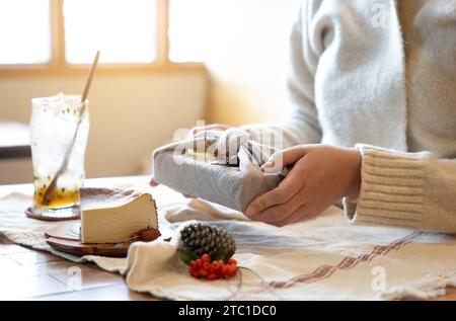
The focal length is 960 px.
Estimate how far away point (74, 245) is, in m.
1.050
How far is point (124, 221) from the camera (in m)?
1.060
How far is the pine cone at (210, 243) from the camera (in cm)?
97.8
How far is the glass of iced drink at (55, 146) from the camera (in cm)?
125.3
